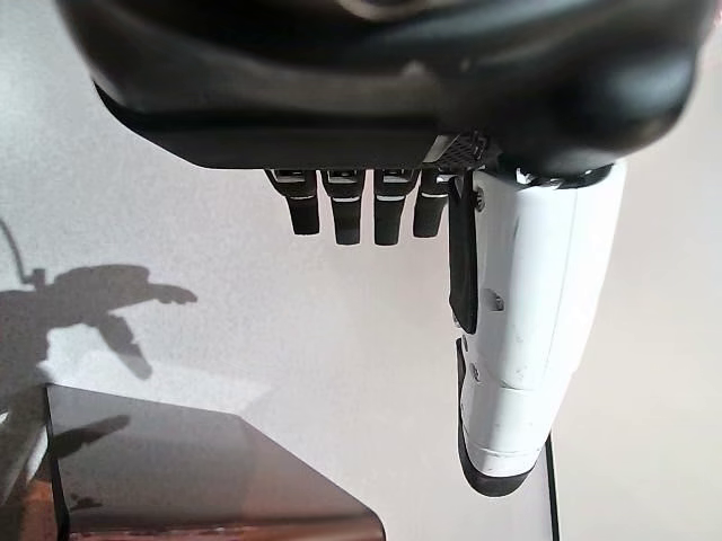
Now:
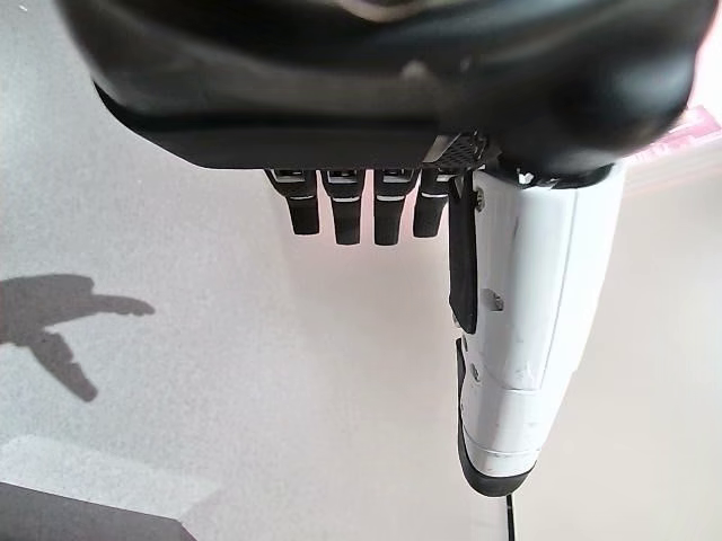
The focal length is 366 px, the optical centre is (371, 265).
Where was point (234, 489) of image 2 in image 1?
[282, 391]
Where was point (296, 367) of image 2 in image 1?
[325, 286]
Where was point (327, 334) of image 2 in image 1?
[352, 254]
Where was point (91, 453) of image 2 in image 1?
[154, 363]
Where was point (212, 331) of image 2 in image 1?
[242, 256]
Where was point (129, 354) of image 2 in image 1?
[169, 279]
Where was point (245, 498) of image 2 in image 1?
[294, 398]
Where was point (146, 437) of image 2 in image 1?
[198, 349]
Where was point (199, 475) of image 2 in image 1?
[250, 379]
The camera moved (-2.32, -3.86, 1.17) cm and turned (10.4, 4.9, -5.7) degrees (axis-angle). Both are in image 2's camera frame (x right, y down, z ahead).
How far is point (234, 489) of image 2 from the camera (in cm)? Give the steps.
In image 1: (282, 391)
Lens distortion: small
Without the rotation = (282, 391) rotated by (-10.4, -4.9, 5.7) degrees = (222, 463)
Parallax in y = 463 - 489 = -26 px
Pixels from centre = 463 - 265 = 198 px
Depth = (focal length × move down - pixels from centre × move ahead) / parallax = (366 × (-3.86) - 198 × 1.17) / (-26) = (-1412.76 - 231.66) / (-26) = -1644.42 / (-26) = 63.2 cm
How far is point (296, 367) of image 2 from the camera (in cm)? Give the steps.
In image 1: (325, 286)
Lens distortion: small
Without the rotation = (325, 286) rotated by (-10.4, -4.9, 5.7) degrees = (286, 348)
Parallax in y = 348 - 367 = -19 px
Pixels from centre = 348 - 265 = 83 px
Depth = (focal length × move down - pixels from centre × move ahead) / parallax = (366 × (-3.86) - 83 × 1.17) / (-19) = (-1412.76 - 97.11) / (-19) = -1509.87 / (-19) = 79.5 cm
